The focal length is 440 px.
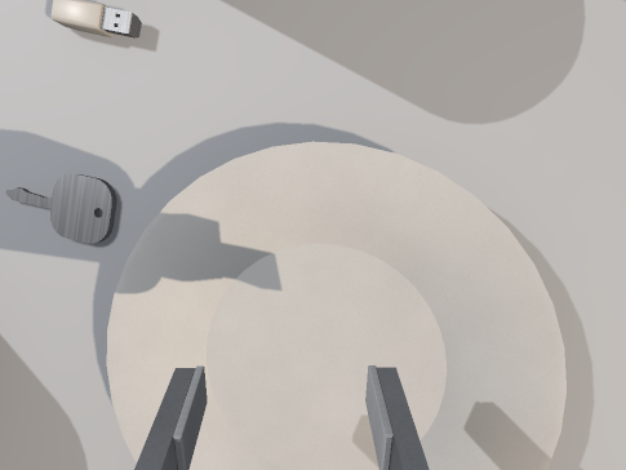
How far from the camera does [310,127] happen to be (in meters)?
0.17

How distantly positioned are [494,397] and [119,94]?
185mm

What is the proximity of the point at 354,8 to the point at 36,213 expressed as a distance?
157 mm

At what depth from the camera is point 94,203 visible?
7.10 inches

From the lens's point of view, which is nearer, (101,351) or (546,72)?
(546,72)

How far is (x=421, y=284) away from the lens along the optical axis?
0.16 meters

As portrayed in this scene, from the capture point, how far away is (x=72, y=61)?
0.18 m

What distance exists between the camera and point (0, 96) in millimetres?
187

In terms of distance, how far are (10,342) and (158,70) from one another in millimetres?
139

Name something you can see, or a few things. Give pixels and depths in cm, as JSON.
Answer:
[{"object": "plug", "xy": [94, 17], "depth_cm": 16.6}, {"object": "plate", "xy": [328, 305], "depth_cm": 16.7}, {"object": "key", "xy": [76, 207], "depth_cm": 18.2}]

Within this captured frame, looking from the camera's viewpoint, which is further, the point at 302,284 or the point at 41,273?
the point at 41,273

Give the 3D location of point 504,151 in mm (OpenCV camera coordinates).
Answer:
(68, -30, 156)

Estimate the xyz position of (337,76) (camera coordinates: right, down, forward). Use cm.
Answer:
(0.9, -5.9, 16.3)

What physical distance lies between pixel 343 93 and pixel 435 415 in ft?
0.41

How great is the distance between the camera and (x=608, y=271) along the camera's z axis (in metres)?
0.15

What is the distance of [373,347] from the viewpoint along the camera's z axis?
165 mm

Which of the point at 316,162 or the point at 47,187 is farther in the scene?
the point at 47,187

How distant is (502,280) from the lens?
14.6 cm
